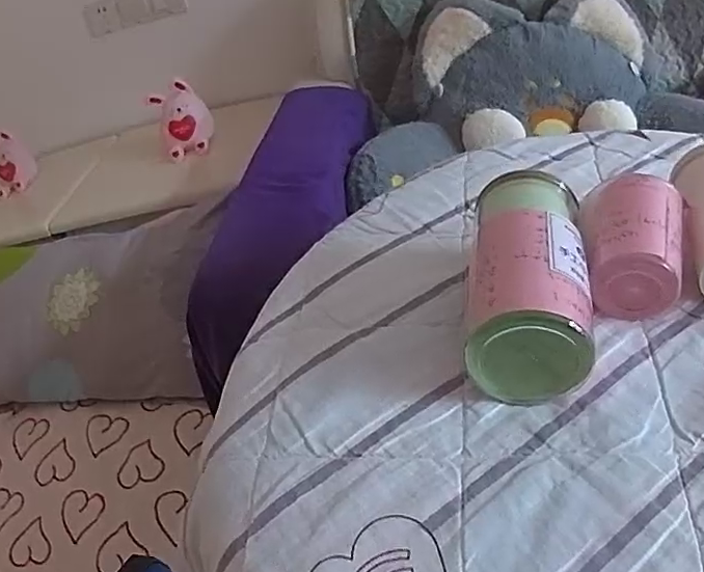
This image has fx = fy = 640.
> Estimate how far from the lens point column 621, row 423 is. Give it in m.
0.298 m.
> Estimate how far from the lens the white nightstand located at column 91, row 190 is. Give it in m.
1.290 m.
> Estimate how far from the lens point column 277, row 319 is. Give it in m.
0.424 m.
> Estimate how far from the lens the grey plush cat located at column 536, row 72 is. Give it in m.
0.924 m.
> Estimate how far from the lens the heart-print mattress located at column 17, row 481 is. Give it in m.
0.949 m.
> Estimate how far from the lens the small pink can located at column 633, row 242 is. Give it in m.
0.328 m.
